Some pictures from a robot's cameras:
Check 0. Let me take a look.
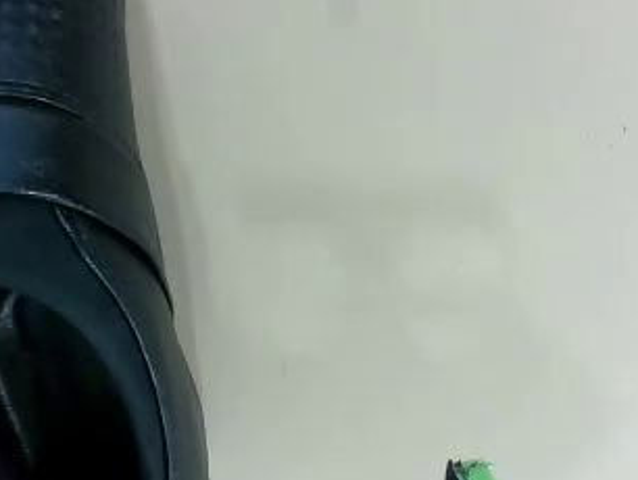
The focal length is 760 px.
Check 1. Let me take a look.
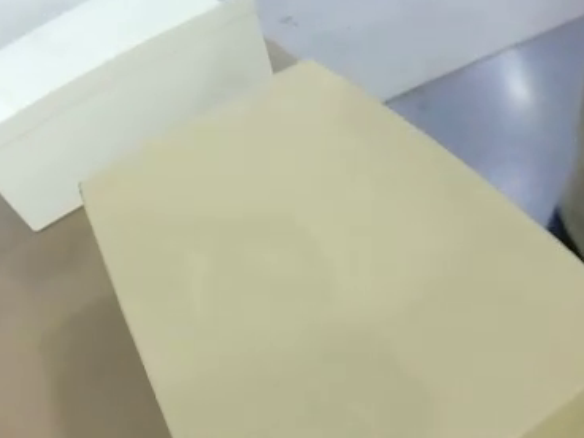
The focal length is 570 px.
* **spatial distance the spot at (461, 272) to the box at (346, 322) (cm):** 6.3
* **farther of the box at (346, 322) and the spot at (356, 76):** spot at (356, 76)
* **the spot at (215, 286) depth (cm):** 31.4
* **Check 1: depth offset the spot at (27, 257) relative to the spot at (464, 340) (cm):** 33.1
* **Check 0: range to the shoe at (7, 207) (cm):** 14.0
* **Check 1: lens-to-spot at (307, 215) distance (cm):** 33.7
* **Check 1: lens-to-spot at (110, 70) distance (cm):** 54.6
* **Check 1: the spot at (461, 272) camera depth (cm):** 28.1
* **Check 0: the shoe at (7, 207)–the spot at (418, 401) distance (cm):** 17.1
